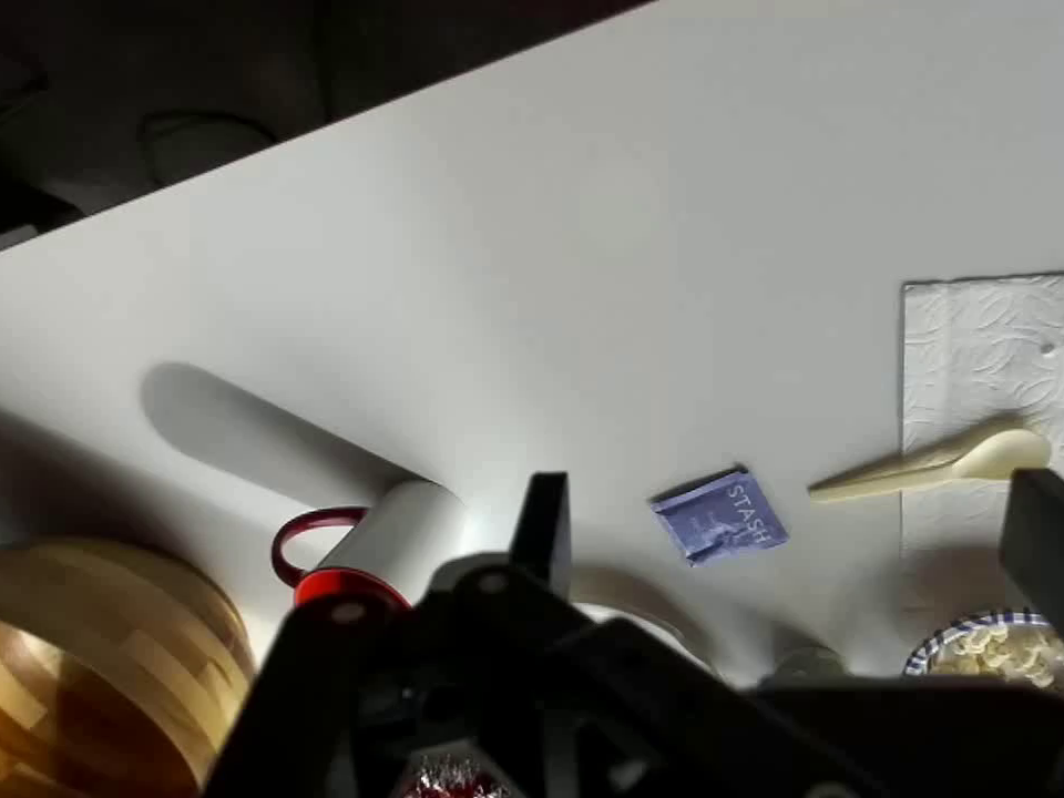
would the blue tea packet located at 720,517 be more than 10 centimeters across Nope
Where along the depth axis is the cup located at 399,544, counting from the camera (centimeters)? 53.5
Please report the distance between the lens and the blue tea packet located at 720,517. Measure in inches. 22.0
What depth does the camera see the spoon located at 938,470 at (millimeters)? 501
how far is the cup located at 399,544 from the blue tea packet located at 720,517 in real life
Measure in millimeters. 216
